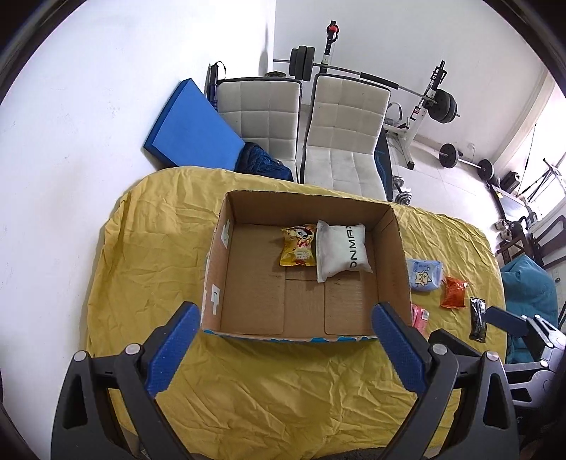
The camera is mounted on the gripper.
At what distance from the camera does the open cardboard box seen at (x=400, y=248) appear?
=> 36.0 cm.
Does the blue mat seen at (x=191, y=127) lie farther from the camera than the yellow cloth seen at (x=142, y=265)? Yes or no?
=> Yes.
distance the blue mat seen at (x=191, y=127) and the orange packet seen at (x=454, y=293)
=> 88.4 cm.
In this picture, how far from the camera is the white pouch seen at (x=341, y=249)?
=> 39.3 cm.
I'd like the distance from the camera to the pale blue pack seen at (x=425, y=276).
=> 42.1 cm.
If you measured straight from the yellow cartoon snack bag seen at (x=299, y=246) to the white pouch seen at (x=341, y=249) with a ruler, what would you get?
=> 8.1 cm.
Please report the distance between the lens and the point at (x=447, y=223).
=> 52.8 cm.
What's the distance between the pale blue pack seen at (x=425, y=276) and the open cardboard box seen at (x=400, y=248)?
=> 14.3 cm.
